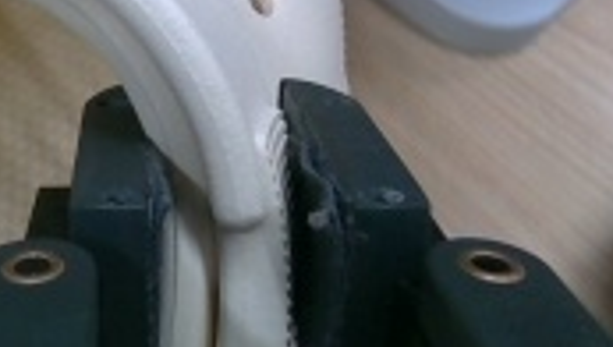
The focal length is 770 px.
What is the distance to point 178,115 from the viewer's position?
0.269 ft

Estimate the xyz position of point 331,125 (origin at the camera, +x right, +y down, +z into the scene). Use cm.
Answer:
(0.3, -0.6, 9.4)

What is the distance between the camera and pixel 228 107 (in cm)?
8.0

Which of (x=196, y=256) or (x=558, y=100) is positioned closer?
(x=196, y=256)

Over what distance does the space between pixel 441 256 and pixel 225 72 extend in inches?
1.10

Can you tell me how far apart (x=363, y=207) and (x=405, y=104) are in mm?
136

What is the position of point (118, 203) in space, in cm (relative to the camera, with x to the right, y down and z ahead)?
(-1.9, 0.3, 7.5)

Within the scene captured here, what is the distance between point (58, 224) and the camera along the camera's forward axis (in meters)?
0.08

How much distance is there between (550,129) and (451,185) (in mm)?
33

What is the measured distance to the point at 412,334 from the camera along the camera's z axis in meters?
0.08

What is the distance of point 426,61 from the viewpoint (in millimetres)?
217

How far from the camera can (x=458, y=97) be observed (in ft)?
0.70

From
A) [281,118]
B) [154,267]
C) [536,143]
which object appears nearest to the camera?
[154,267]

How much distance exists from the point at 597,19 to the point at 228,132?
0.592 ft

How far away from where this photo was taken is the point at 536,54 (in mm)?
223

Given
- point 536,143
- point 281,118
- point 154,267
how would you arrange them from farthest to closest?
point 536,143 → point 281,118 → point 154,267

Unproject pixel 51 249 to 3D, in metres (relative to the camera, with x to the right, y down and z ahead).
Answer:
(-0.024, 0.007, 0.071)

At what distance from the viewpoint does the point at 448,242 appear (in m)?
0.08

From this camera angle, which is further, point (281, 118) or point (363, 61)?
point (363, 61)

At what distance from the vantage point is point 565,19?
0.23 meters

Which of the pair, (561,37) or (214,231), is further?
(561,37)
